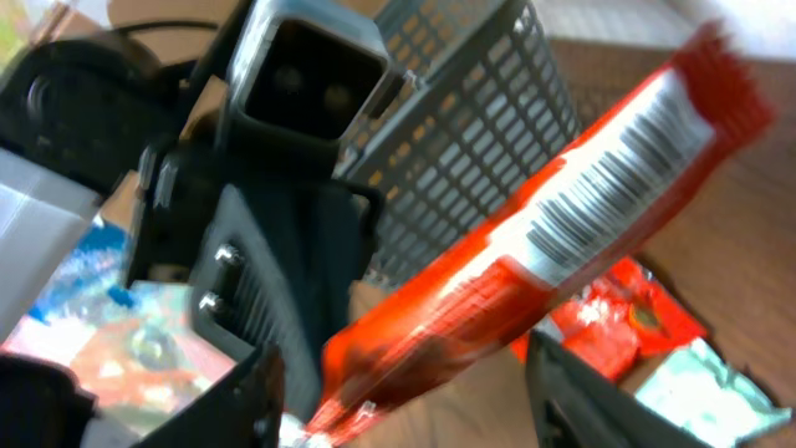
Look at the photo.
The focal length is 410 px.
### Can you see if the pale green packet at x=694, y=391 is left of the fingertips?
Nope

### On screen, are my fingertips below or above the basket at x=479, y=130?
Below

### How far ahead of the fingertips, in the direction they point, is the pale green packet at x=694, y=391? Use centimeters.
16.9 cm

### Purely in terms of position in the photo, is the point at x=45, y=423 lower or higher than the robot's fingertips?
Lower

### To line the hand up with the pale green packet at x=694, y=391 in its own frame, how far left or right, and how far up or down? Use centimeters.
Right 24.4 cm, down 19.0 cm

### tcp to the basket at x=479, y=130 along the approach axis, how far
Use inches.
14.6 in

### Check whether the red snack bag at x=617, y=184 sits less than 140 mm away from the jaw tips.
Yep

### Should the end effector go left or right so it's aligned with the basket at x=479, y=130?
Right

